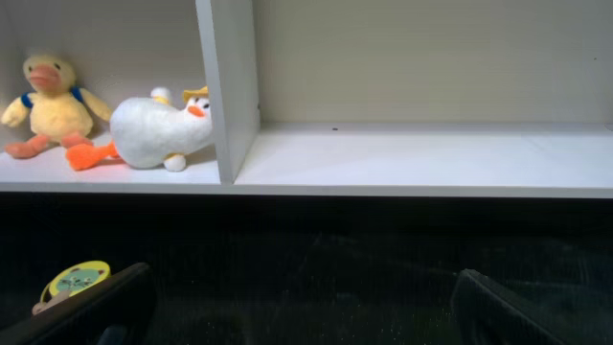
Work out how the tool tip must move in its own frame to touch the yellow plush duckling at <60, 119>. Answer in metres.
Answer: 0.313 metres to the left, then 0.049 metres down, then 0.299 metres forward
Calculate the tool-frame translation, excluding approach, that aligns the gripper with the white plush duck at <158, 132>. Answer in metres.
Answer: 0.158 metres to the left, then 0.042 metres down
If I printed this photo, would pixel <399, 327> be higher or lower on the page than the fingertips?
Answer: lower
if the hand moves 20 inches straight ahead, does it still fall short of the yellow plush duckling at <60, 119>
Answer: no
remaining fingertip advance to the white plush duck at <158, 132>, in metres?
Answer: 0.234 metres
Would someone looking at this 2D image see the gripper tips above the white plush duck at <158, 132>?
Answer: no
